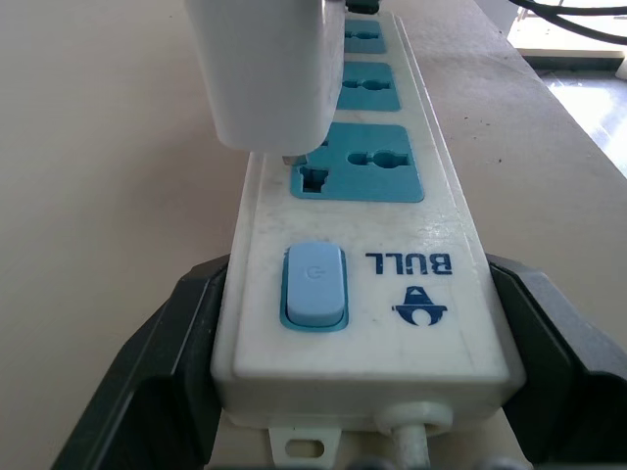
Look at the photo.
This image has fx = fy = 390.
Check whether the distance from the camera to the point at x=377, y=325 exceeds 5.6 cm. Yes
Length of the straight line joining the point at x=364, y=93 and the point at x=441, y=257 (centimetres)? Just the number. 7.1
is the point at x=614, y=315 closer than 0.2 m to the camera Yes
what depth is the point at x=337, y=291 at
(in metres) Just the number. 0.073
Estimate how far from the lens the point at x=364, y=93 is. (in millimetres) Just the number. 130
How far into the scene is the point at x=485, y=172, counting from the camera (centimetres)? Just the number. 15.3
